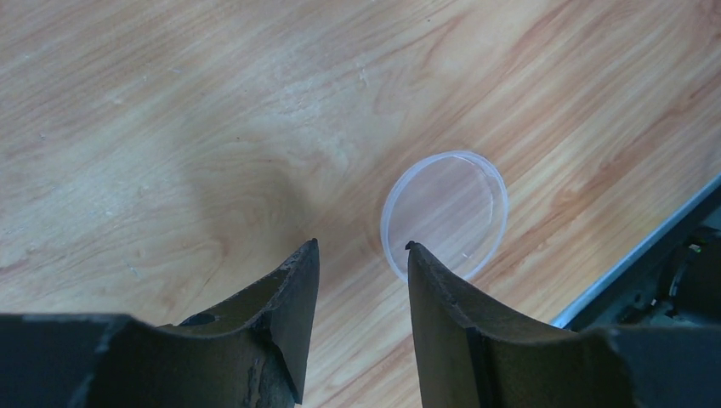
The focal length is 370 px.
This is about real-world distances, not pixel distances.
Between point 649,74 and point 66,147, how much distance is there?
27.1 cm

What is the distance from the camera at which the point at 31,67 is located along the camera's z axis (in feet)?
0.341

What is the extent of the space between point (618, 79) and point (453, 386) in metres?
0.199

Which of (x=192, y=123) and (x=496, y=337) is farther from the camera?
(x=192, y=123)

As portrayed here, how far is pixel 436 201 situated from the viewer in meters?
0.171

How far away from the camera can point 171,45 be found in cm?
11.5

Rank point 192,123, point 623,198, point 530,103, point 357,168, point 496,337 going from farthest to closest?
point 623,198 → point 530,103 → point 357,168 → point 192,123 → point 496,337

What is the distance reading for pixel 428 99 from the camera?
0.155m

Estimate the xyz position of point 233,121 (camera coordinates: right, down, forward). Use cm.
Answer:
(-4.7, -3.0, 12.8)

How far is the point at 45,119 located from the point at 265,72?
0.067 metres

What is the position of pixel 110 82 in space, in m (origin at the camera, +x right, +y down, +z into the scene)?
(-0.079, -0.039, 0.112)

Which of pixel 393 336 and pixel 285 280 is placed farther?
pixel 393 336

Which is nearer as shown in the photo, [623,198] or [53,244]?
[53,244]

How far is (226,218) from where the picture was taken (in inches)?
5.38

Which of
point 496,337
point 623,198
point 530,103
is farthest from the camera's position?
point 623,198

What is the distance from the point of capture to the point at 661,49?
0.658 ft

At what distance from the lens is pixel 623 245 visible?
237mm

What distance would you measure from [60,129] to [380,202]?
113 mm

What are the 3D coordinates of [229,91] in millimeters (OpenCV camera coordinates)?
(-47, -40, 125)

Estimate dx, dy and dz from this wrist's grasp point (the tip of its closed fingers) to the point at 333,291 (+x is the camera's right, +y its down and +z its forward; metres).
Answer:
(-0.013, 0.020, 0.014)

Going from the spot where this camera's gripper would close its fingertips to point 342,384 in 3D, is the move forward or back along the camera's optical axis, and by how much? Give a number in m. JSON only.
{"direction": "forward", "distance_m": 0.030}

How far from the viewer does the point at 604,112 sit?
19.7 cm

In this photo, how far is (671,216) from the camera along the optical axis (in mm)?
249

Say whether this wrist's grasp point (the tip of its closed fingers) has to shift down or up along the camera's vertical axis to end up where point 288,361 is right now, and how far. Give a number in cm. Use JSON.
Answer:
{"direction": "down", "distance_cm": 1.9}

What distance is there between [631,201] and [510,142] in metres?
0.111

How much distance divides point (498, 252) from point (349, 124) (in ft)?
0.354

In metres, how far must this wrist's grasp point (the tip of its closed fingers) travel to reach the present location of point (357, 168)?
0.033
